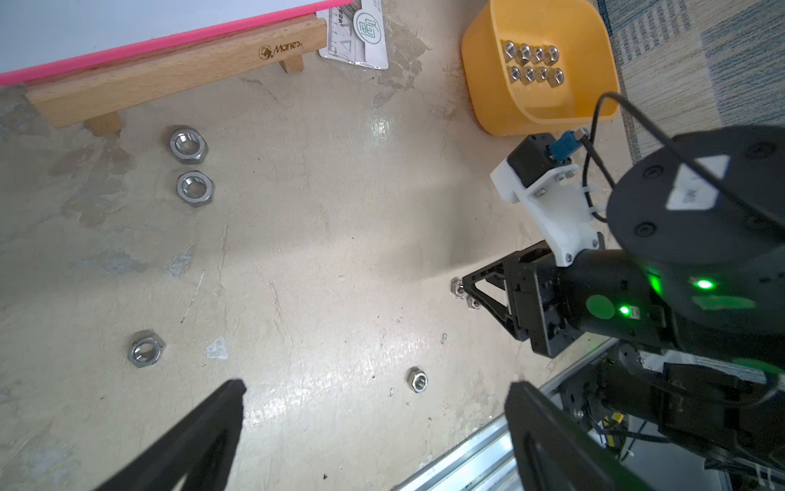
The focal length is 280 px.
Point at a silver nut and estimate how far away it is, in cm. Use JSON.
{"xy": [186, 142], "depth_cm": 22.3}
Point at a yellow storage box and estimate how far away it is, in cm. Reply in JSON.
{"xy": [516, 108], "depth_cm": 30.0}
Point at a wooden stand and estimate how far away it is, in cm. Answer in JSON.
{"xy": [88, 94], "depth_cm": 15.7}
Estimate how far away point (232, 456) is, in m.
0.09
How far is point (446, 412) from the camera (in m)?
0.30
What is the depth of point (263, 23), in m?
0.21
